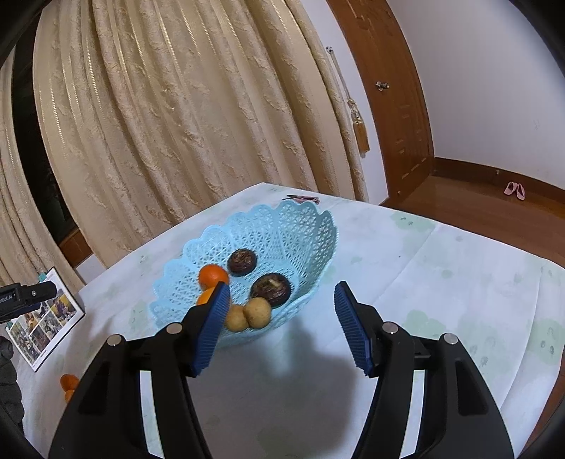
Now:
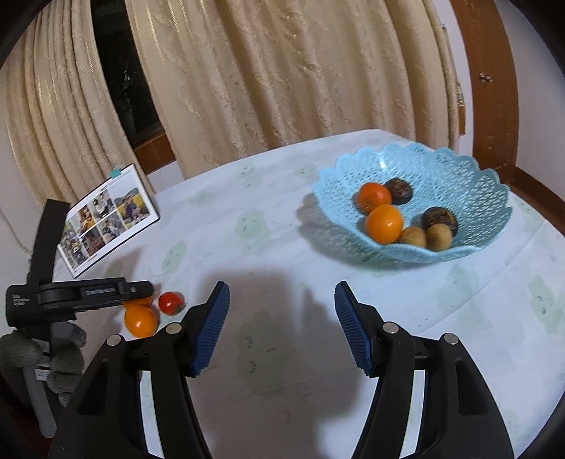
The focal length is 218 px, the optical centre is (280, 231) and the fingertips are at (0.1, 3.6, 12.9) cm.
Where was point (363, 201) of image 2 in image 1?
[202, 285]
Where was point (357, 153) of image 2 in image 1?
[203, 234]
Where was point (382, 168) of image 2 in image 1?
[230, 241]
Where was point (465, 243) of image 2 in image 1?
[302, 294]
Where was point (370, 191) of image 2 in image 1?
[204, 275]
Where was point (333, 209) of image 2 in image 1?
[176, 300]
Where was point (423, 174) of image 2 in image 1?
[271, 234]
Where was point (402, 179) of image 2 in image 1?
[248, 247]
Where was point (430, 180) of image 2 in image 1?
[278, 238]
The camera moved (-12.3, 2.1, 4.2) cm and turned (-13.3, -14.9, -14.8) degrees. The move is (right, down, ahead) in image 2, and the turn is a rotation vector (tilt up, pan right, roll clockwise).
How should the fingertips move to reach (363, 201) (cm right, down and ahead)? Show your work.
In image 1: (202, 285)
Lens distortion: too large to triangulate
Estimated depth: about 22.2 cm
Right of the camera: about 9.0 cm
Down from the camera: about -3.2 cm
Offset = (right, down, depth) - fingertips = (9.0, -3.2, 22.2) - (0.1, 3.6, 12.9) = (8.9, -6.8, 9.3) cm
Between the fingers? no
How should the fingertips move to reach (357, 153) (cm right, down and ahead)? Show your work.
In image 1: (203, 234)
Lens distortion: too large to triangulate
Estimated depth: about 26.4 cm
Right of the camera: about 10.3 cm
Down from the camera: about -10.4 cm
Offset = (right, down, depth) - fingertips = (10.3, -10.4, 26.4) - (0.1, 3.6, 12.9) = (10.2, -14.0, 13.5) cm
Between the fingers? no
